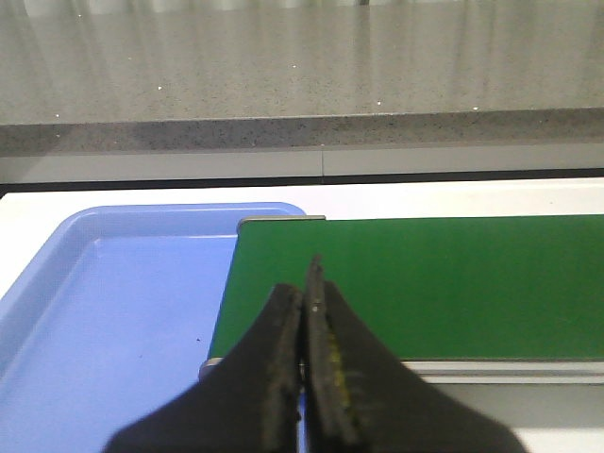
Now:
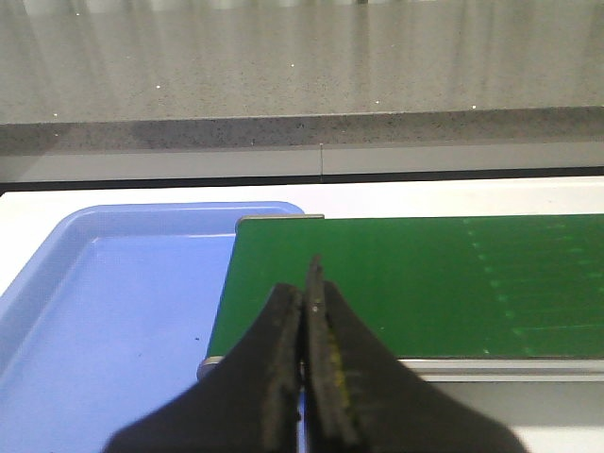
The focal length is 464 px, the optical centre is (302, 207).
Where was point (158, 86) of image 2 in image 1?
[159, 87]
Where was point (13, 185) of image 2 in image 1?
[14, 186]
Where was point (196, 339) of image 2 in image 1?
[198, 340]
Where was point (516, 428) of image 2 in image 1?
[518, 430]
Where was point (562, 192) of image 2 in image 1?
[563, 194]
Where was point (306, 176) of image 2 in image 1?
[307, 177]
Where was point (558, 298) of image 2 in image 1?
[560, 300]
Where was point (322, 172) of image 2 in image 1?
[323, 173]
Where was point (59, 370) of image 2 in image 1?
[61, 371]
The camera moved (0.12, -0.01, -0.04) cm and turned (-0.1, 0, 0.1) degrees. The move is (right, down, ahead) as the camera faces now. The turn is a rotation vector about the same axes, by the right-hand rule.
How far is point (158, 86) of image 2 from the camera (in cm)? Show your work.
Match in image 1: (159, 87)
Lens distortion: small
With the camera's turn undone = (159, 87) rotated by (0.1, 0, -0.1) degrees = (159, 86)
Shift in x = 159 − 158 = 1 px, too small to triangulate
Depth ≈ 64.7 cm
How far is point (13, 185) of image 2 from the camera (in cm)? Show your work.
Match in image 1: (14, 186)
Lens distortion: small
With the camera's turn undone = (14, 186) rotated by (0.1, 0, -0.1) degrees = (14, 186)
Shift in x = 14 − 13 = 1 px, too small to triangulate
Depth ≈ 60.9 cm
